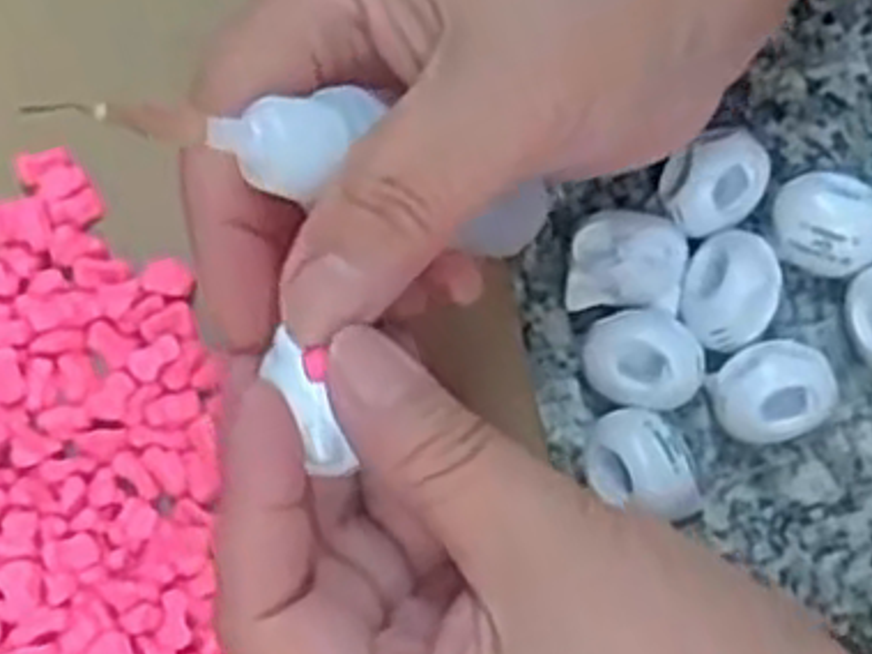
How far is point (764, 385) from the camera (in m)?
0.29
